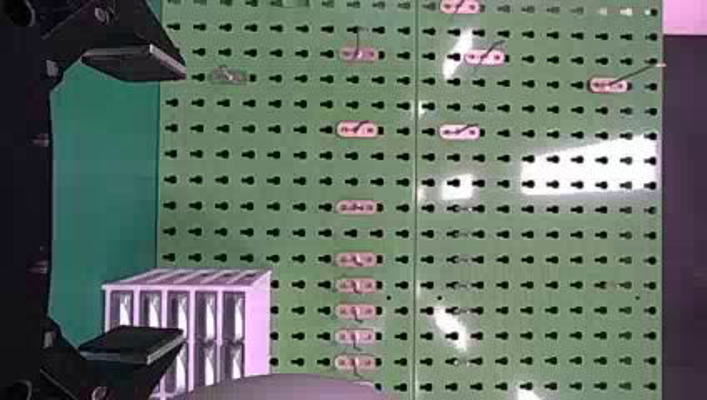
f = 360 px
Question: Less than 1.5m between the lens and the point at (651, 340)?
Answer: Yes

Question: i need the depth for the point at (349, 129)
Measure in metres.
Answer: About 0.688m

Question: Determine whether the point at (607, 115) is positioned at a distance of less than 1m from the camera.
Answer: Yes

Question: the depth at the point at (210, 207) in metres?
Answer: About 0.682m

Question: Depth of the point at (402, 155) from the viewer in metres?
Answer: About 0.721m

